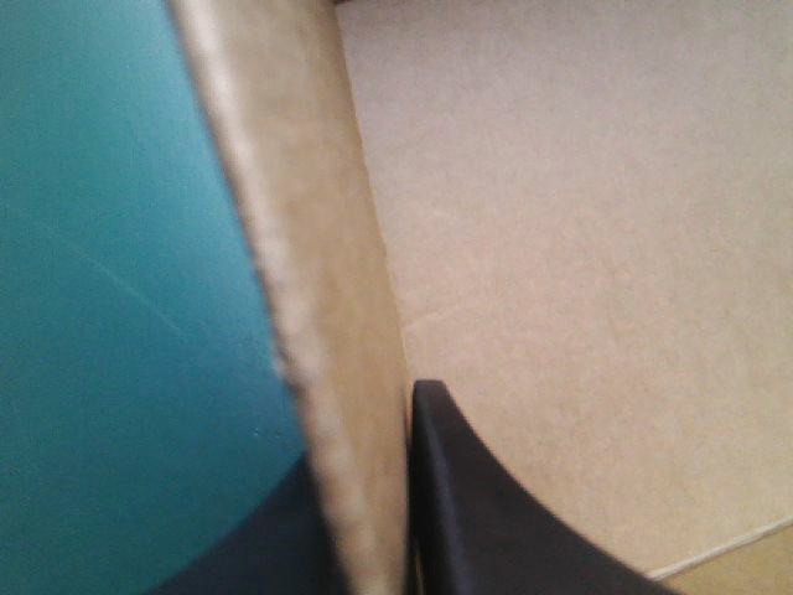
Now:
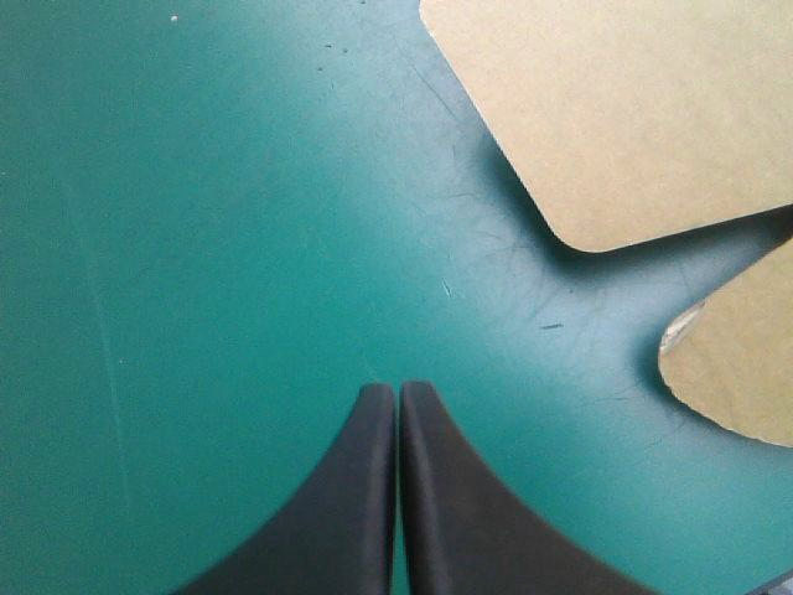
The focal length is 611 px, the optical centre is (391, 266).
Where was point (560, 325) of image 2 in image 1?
out of view
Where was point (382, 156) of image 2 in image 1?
out of view
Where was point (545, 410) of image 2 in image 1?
out of view
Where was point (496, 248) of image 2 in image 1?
out of view
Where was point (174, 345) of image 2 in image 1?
out of view
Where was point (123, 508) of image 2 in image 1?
out of view
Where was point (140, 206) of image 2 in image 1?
out of view
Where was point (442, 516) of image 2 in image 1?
on the gripper
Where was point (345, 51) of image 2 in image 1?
out of view
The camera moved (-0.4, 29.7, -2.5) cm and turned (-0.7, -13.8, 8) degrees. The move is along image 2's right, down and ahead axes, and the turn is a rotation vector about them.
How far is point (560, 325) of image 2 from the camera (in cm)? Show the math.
Match in image 1: out of view, so can't triangulate
Depth ≈ 27.3 cm
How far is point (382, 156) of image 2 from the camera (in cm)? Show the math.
Match in image 1: out of view, so can't triangulate
Depth ≈ 30.6 cm
